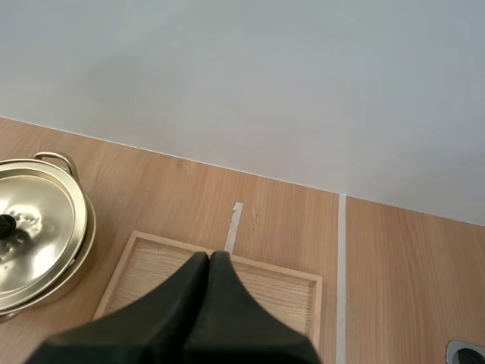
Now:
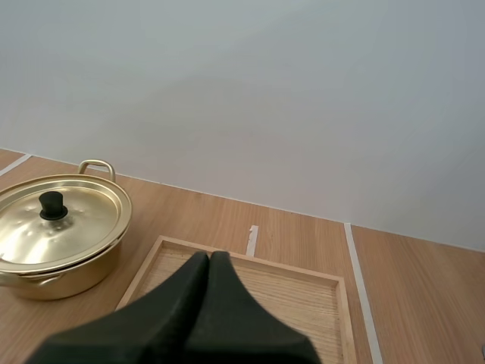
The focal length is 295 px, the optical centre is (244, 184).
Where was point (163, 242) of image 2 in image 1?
[137, 238]
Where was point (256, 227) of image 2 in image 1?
[240, 205]
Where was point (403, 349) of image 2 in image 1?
[368, 347]
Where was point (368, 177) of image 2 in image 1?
[371, 156]
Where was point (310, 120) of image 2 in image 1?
[303, 96]
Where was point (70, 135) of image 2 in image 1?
[24, 98]
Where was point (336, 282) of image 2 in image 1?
[314, 281]
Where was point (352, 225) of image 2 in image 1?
[348, 197]
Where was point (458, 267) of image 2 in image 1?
[453, 248]
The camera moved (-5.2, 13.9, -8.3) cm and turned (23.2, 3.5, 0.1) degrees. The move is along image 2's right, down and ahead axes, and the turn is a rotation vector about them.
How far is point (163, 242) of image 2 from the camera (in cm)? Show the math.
Match in image 1: (137, 238)
Lens distortion: small
Corrected for the turn = (137, 238) rotated by (-23.2, -3.5, -0.1) degrees = (94, 384)
Parallax in y = 384 - 242 = 142 px
Pixels from centre = 384 - 184 = 200 px
Depth = (focal length * move down - pixels from centre * move ahead) / parallax = (295 * 13.9 - 200 * (-8.3)) / 142 = (4100.5 - (-1660)) / 142 = 5760.5 / 142 = 40.6 cm
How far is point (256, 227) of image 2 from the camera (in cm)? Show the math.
Match in image 1: (240, 205)
Lens distortion: small
Corrected for the turn = (240, 205) rotated by (-23.2, -3.5, -0.1) degrees = (220, 336)
Parallax in y = 336 - 227 = 109 px
Pixels from centre = 336 - 184 = 152 px
Depth = (focal length * move down - pixels from centre * move ahead) / parallax = (295 * 13.9 - 152 * (-8.3)) / 109 = (4100.5 - (-1261.6)) / 109 = 5362.1 / 109 = 49.2 cm
